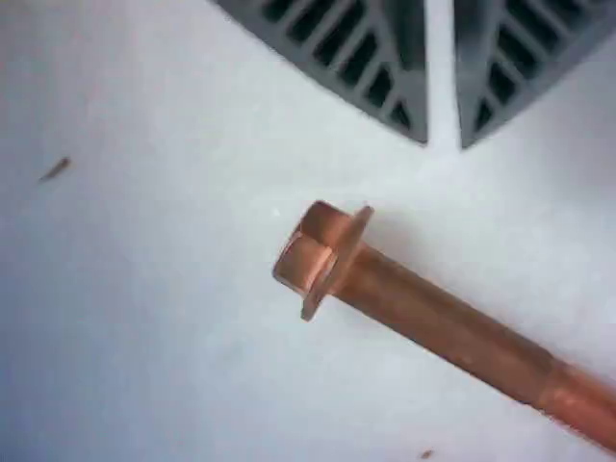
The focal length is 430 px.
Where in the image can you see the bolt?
[322,258]

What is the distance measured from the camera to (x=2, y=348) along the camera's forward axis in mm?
160

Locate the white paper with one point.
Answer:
[145,290]
